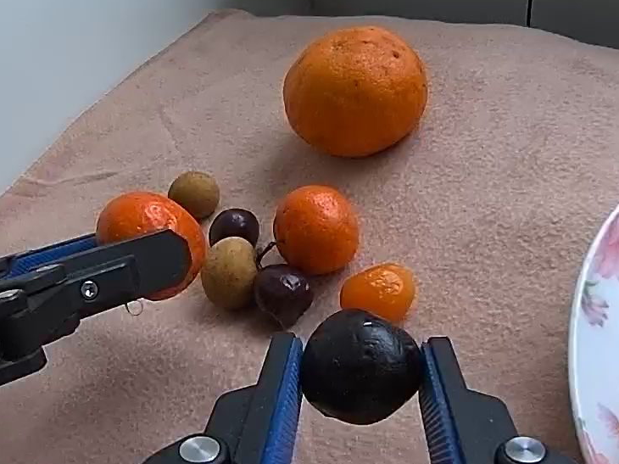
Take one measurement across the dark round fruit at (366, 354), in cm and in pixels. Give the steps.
Real size: about 2.5 cm
Endpoints: (344, 422), (379, 317)
Apparent size = sqrt((379 - 344)^2 + (422 - 317)^2) = 111 px
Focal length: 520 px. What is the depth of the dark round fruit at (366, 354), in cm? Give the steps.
Depth = focal length * real size / apparent size = 520 * 2.5 / 111 = 11.7 cm
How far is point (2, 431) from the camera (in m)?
0.191
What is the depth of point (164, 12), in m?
0.406
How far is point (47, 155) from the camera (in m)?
0.339
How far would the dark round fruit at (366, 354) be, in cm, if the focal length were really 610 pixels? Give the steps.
Depth = focal length * real size / apparent size = 610 * 2.5 / 111 = 13.7 cm
